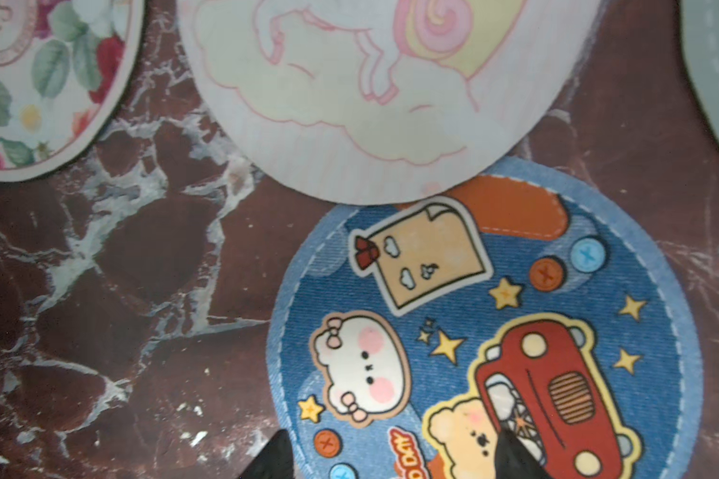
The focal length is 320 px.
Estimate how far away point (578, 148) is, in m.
0.128
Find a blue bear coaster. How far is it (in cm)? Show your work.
Pixel: (479, 310)
Edges: (268, 365), (698, 347)
Size in pixels = √((698 − 268)² + (365 − 347)²) = 430 px
Real size ≈ 18.3 cm
Depth = focal length × real size / size in pixels = 320 × 18.3 / 430 = 13.6 cm
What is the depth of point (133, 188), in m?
0.162
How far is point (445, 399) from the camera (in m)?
0.144
